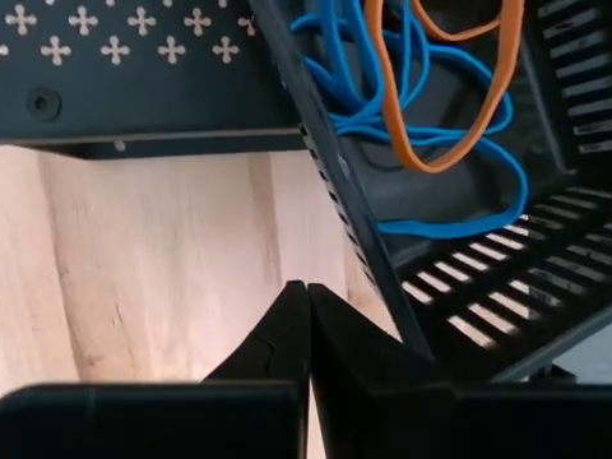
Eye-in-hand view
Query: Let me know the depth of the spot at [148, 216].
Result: 9.8 in.
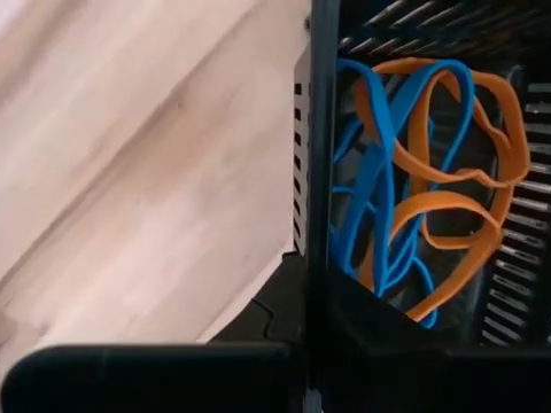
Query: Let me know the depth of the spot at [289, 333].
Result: 2.5 in.
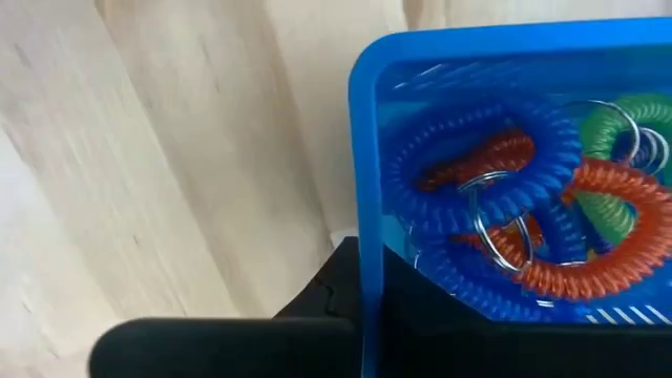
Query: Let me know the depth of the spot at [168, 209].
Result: 4.9 in.
